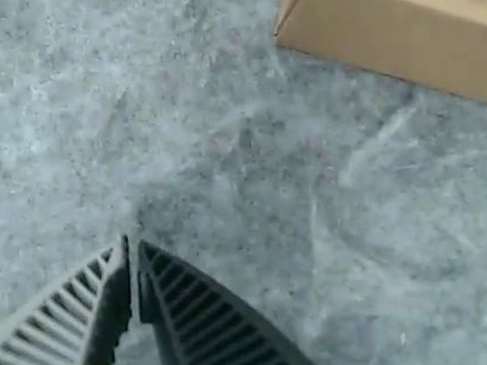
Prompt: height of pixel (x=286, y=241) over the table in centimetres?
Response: about 0.0 centimetres

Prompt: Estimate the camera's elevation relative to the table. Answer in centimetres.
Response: about 15.3 centimetres

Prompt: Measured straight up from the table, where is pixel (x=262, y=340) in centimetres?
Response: about 5.7 centimetres

